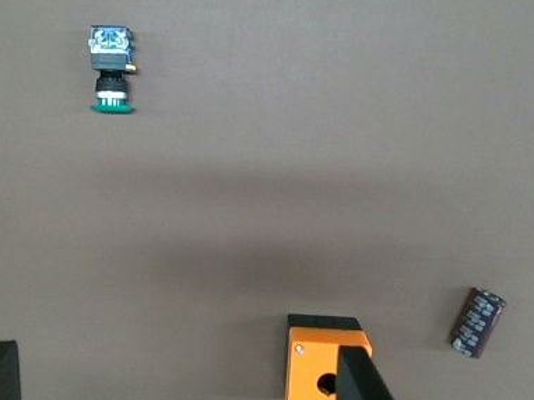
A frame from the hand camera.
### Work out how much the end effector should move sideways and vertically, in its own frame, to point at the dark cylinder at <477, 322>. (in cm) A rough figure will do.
26cm right / 13cm down

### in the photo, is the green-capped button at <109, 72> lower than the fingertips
No

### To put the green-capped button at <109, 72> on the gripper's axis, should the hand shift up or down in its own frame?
Up

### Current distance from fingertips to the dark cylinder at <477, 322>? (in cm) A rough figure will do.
Approx. 44cm

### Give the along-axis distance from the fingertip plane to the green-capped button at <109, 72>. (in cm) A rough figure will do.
Approx. 35cm

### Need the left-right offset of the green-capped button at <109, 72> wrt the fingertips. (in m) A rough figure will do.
0.09m left

